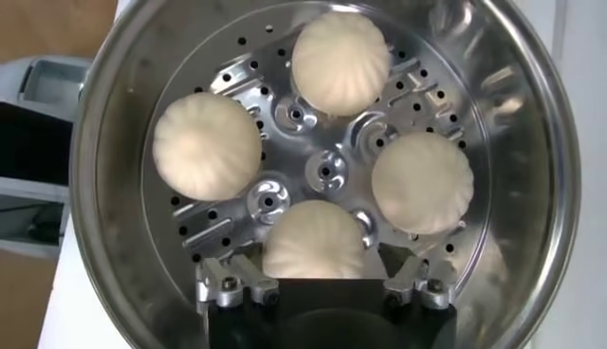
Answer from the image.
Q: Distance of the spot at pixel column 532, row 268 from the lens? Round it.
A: about 0.21 m
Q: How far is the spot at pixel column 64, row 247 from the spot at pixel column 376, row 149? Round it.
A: about 0.38 m
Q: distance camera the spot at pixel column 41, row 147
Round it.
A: about 0.70 m
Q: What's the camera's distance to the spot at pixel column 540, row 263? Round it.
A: about 0.21 m
